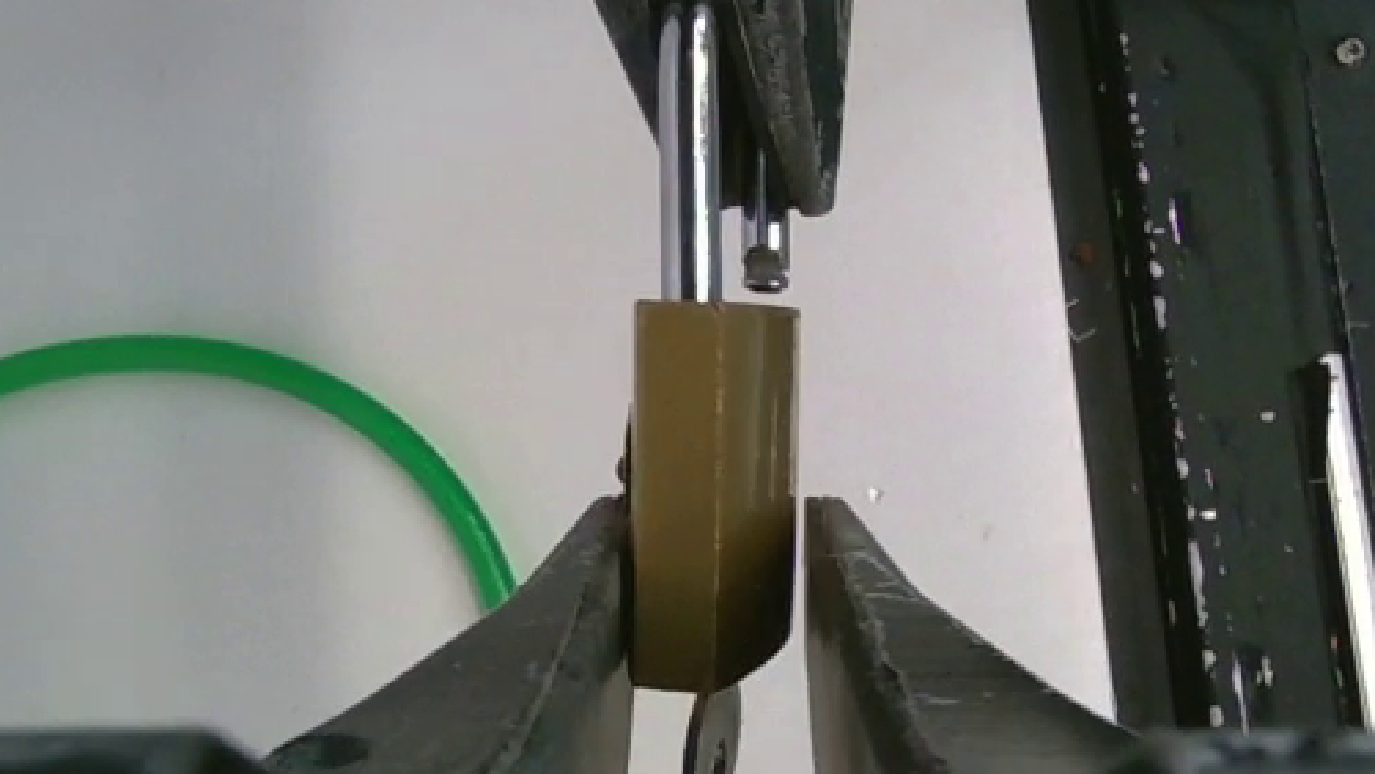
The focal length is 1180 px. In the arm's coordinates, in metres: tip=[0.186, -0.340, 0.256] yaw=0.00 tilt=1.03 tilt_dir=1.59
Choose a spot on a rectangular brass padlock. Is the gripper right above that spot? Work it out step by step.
Rectangular brass padlock: at (712, 514)
Spot straight below the gripper: (721, 520)
Error right in the picture: about 0.001 m
Error up in the picture: about 0.000 m
Picture right, in the arm's axes = (cos(yaw), sin(yaw)) = (cos(0.00), sin(0.00)) = (1.000, 0.000)
Picture up, in the arm's axes = (-sin(yaw), cos(yaw)) = (0.000, 1.000)
Move = error right * picture right + error up * picture up = 0.001 * (1.000, 0.000) + 0.000 * (0.000, 1.000) = (0.001, 0.000) m
Target = tip + move = (0.186, -0.340) + (0.001, 0.000) = (0.187, -0.340) m
Distance to move = sqrt(0.001^2 + 0.000^2) = 0.001 m
Lined up (within 0.02 m)? 0.001 < 0.02, so yes
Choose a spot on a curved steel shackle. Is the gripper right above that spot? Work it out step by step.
Curved steel shackle: at (684, 157)
Spot straight below the gripper: (721, 520)
Error right in the picture: about -0.002 m
Error up in the picture: about 0.038 m
Picture right, in the arm's axes = (cos(yaw), sin(yaw)) = (cos(0.00), sin(0.00)) = (1.000, 0.000)
Picture up, in the arm's axes = (-sin(yaw), cos(yaw)) = (0.000, 1.000)
Move = error right * picture right + error up * picture up = -0.002 * (1.000, 0.000) + 0.038 * (0.000, 1.000) = (-0.002, 0.038) m
Target = tip + move = (0.186, -0.340) + (-0.002, 0.038) = (0.184, -0.302) m
Distance to move = sqrt((-0.002)^2 + 0.038^2) = 0.038 m
Lined up (within 0.02 m)? 0.038 >= 0.02, so no
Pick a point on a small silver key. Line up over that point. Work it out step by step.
Small silver key: at (706, 758)
Spot straight below the gripper: (721, 520)
Error right in the picture: about -0.001 m
Error up in the picture: about -0.027 m
Picture right, in the arm's axes = (cos(yaw), sin(yaw)) = (cos(0.00), sin(0.00)) = (1.000, 0.000)
Picture up, in the arm's axes = (-sin(yaw), cos(yaw)) = (0.000, 1.000)
Move = error right * picture right + error up * picture up = -0.001 * (1.000, 0.000) + (-0.027) * (0.000, 1.000) = (-0.001, -0.027) m
Target = tip + move = (0.186, -0.340) + (-0.001, -0.027) = (0.185, -0.367) m
Distance to move = sqrt((-0.001)^2 + (-0.027)^2) = 0.027 m
Already lined up (within 0.02 m)? 0.027 >= 0.02, so no
